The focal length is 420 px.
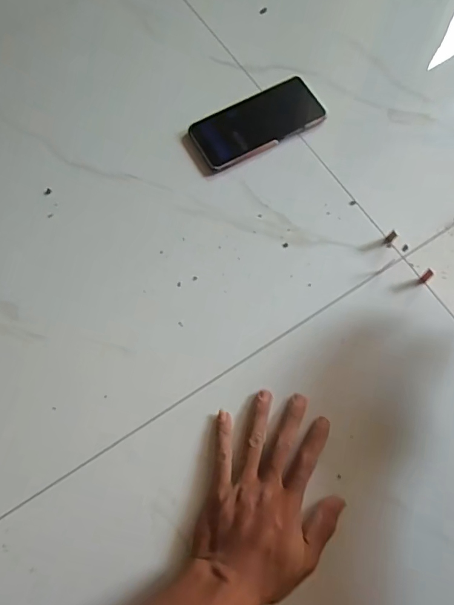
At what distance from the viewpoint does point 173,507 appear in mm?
420

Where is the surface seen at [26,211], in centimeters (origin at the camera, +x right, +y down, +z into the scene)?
(-24.5, -11.1, 51.7)

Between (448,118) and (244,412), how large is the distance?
1954mm

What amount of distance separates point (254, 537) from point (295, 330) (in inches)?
8.23

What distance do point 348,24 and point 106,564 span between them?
5.992ft

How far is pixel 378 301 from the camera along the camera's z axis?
1.569 feet

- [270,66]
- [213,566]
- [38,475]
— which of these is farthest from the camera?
[270,66]

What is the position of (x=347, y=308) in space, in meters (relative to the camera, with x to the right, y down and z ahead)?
(0.136, 0.006, 0.477)

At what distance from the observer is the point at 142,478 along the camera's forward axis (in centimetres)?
43.1

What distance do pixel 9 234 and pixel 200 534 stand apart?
0.40m

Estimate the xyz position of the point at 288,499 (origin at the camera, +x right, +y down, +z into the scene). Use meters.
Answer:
(0.058, 0.186, 0.400)

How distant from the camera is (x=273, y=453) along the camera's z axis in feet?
1.37

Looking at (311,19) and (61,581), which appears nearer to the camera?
(61,581)

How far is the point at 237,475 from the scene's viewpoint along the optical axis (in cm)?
41.7

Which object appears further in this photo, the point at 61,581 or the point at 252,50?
the point at 252,50

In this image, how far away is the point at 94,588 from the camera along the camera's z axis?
0.40 metres

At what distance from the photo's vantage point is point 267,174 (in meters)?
0.53

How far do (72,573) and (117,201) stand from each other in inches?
15.98

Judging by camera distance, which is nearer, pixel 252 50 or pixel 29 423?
pixel 29 423

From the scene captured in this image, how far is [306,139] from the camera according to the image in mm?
546

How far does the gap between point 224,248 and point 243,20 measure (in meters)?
0.36

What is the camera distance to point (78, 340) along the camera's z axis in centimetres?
47.4

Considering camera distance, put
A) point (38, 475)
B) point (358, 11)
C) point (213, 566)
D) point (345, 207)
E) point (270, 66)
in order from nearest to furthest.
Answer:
point (213, 566) < point (38, 475) < point (345, 207) < point (270, 66) < point (358, 11)
